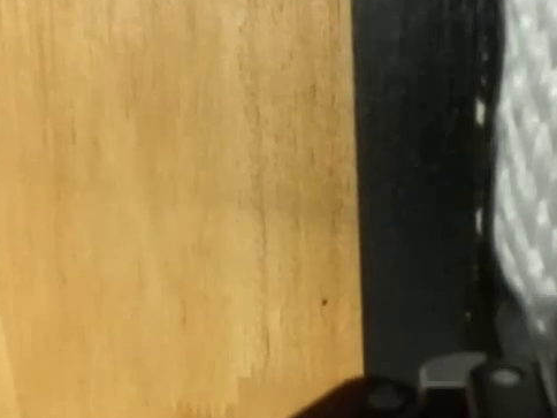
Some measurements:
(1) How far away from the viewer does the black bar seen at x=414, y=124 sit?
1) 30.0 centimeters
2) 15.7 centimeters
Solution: 2) 15.7 centimeters
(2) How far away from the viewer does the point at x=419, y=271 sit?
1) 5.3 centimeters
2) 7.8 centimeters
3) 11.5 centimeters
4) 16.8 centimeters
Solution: 4) 16.8 centimeters
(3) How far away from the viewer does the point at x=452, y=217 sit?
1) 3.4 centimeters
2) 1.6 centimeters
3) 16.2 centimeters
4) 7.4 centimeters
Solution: 3) 16.2 centimeters
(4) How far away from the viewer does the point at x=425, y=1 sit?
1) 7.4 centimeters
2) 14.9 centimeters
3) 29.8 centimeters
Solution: 2) 14.9 centimeters
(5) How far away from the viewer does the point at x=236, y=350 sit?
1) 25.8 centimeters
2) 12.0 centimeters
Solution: 1) 25.8 centimeters
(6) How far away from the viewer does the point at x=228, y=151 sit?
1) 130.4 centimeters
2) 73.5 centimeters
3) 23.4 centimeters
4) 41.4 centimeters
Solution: 3) 23.4 centimeters
